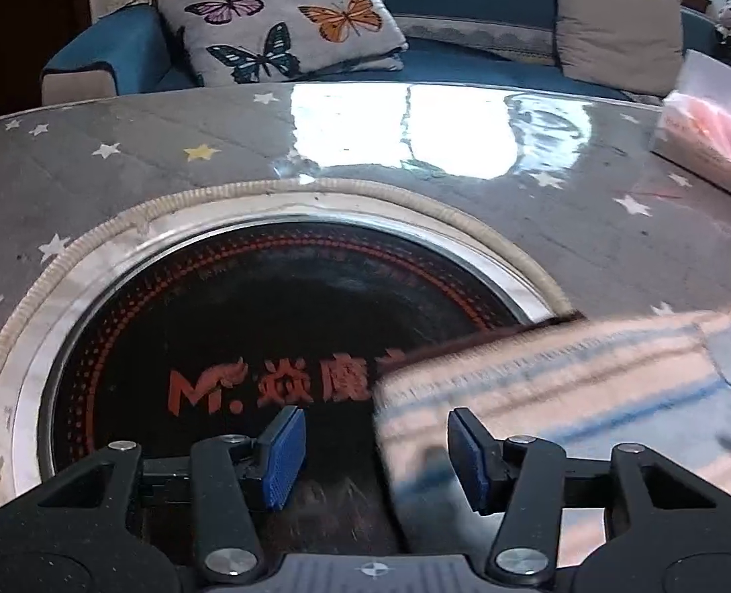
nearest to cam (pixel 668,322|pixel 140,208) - Pixel 668,322.
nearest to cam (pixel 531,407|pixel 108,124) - Pixel 531,407.
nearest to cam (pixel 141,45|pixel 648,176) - Pixel 648,176.
